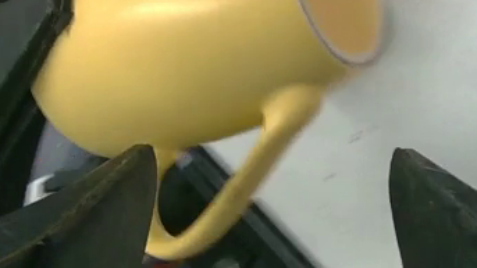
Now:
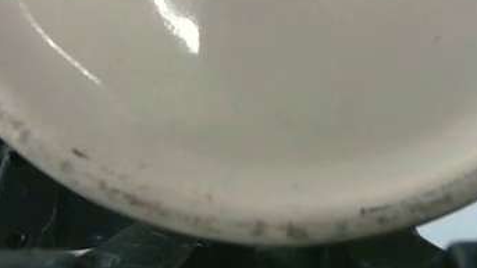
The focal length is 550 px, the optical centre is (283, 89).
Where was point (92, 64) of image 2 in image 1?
out of view
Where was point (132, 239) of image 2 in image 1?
on the gripper
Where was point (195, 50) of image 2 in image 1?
out of view
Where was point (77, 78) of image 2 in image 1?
out of view
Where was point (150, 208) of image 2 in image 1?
moved
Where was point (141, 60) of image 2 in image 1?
out of view
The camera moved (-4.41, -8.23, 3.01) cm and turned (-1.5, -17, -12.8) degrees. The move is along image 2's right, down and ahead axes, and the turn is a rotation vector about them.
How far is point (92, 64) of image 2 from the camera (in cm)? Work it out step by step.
In image 1: out of view, so can't triangulate
Estimated depth ≈ 7.8 cm
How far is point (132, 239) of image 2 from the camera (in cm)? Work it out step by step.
In image 1: it moves with the camera, so can't triangulate
Estimated depth ≈ 7.9 cm
